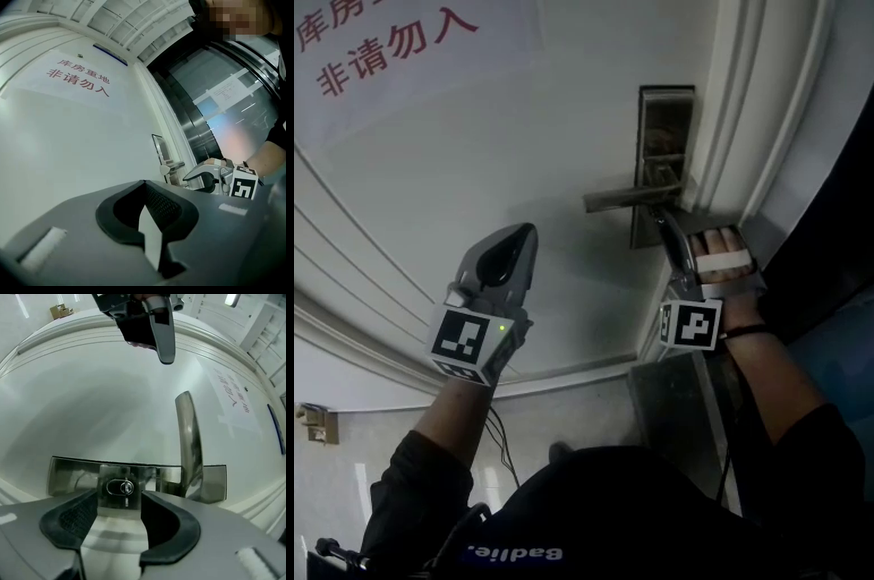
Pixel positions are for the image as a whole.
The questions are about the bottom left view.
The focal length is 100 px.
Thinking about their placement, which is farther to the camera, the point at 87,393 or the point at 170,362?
the point at 87,393

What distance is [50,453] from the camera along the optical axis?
12.6cm

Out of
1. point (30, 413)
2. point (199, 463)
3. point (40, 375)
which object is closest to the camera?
point (199, 463)

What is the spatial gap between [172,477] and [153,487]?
0.110 ft

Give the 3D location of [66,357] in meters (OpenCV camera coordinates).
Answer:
(-0.243, -0.286, 0.224)

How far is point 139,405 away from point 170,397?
7.3cm

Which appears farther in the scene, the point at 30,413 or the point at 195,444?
the point at 30,413

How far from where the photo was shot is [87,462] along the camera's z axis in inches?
5.20

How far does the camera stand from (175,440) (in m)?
0.180

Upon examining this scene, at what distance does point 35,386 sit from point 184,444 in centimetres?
39.4

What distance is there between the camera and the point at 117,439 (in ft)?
0.523

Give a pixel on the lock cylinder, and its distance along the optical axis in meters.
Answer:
[120, 487], 0.128 meters

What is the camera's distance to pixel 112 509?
0.370 ft

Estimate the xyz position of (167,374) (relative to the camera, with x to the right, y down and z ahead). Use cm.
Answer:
(6.8, -15.9, 24.0)

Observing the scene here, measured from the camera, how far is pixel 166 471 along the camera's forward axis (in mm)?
152

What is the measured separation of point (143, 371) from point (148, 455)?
205 millimetres

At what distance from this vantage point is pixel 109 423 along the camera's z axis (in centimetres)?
16.6

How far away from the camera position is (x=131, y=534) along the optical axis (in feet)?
0.316
